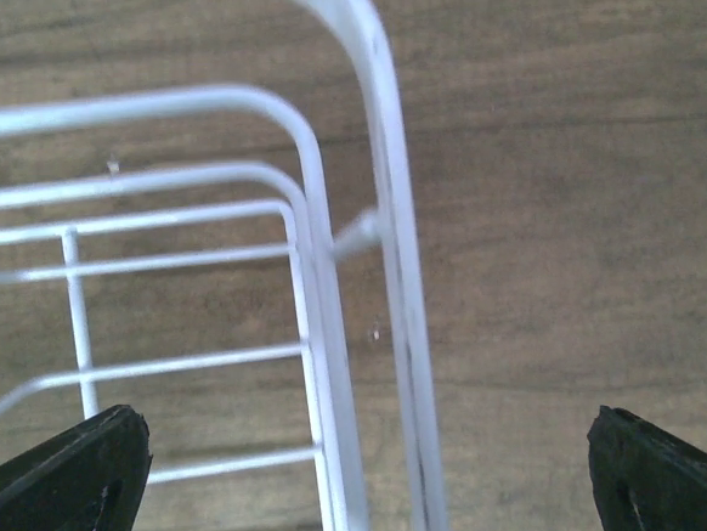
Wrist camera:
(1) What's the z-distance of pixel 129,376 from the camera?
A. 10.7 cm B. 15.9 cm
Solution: B
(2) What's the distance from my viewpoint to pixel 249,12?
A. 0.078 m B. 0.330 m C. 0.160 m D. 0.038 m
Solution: C
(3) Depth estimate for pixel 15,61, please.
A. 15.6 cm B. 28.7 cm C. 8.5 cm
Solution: A
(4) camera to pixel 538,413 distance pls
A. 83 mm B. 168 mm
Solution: B
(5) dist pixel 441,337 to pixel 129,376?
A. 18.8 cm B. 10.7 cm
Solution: B
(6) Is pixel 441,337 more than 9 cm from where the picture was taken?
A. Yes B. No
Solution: A
